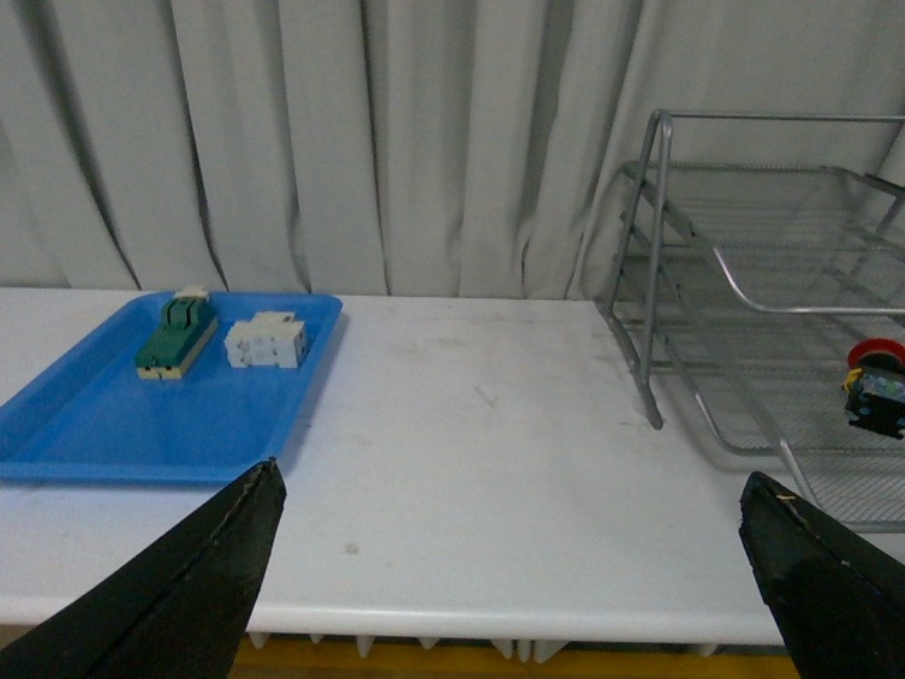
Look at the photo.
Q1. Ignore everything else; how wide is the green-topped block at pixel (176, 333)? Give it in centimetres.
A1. 5.5 centimetres

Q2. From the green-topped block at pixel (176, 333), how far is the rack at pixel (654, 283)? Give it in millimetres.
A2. 499 millimetres

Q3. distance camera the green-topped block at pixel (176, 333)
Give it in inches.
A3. 24.1 inches

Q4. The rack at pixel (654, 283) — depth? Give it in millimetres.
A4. 531 millimetres

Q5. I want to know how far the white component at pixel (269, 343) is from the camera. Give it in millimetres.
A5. 587 millimetres

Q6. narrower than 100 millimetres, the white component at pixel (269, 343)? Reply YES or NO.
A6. YES

